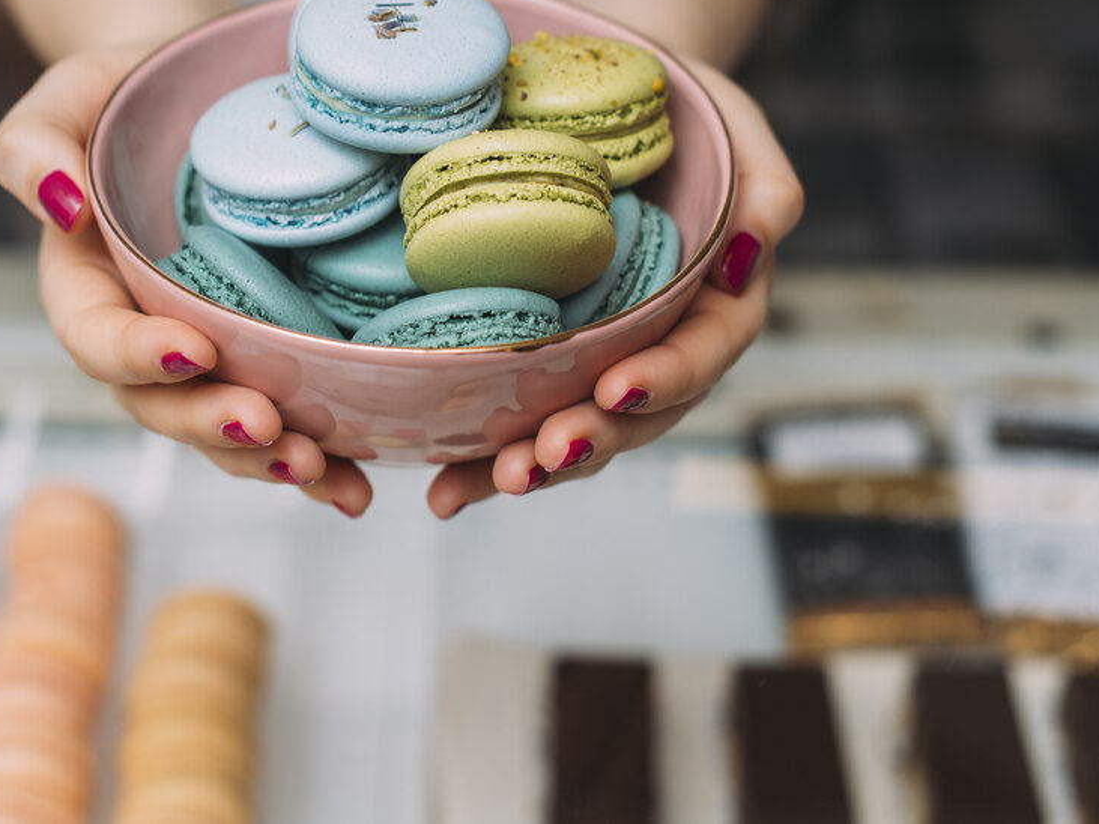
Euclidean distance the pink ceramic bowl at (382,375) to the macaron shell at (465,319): 28 mm
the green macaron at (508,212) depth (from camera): 389 mm
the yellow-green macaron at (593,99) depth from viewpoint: 435 mm
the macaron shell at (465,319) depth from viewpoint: 390 mm
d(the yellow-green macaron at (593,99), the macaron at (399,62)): 51 mm
